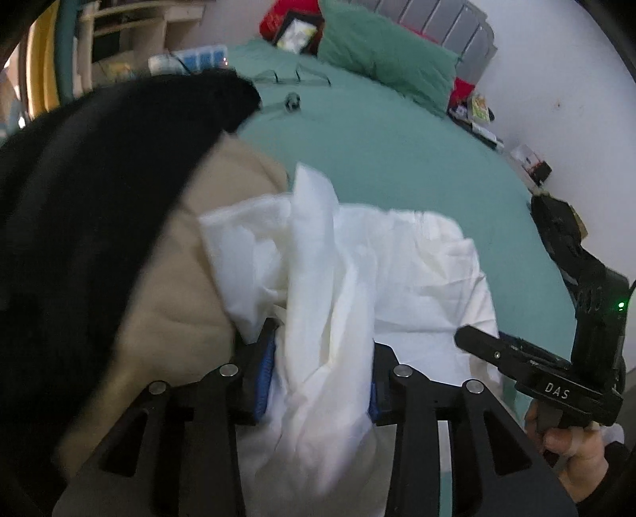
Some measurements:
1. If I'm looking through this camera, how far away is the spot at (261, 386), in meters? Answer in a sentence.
The spot at (261, 386) appears at a camera distance of 0.074 m.
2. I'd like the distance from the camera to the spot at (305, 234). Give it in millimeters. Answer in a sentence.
Looking through the camera, the spot at (305, 234) is about 105 mm away.
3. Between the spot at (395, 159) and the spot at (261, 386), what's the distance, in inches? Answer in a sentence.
distance from the spot at (395, 159) to the spot at (261, 386) is roughly 15.0 in
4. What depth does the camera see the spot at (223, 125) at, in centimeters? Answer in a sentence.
The z-distance from the camera to the spot at (223, 125) is 13.4 cm.
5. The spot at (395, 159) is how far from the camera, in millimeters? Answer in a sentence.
The spot at (395, 159) appears at a camera distance of 359 mm.
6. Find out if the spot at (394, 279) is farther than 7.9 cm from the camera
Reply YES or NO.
YES
